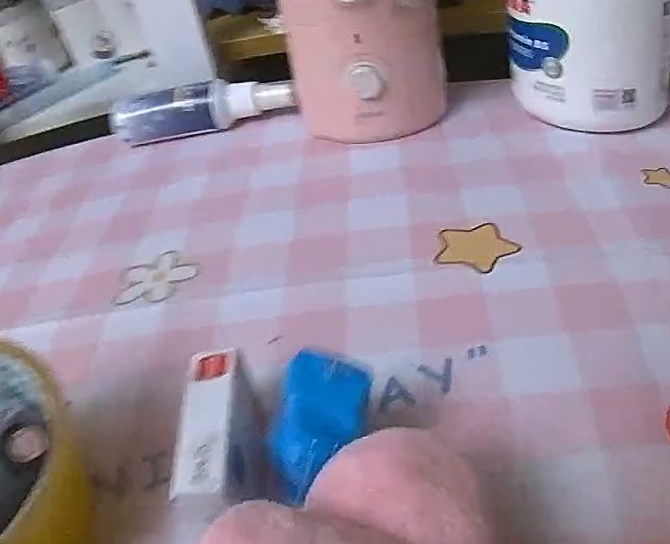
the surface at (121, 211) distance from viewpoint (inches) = 14.2
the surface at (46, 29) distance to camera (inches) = 23.4
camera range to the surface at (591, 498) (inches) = 6.9
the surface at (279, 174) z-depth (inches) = 14.0
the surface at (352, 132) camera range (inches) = 14.3
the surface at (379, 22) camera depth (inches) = 12.8
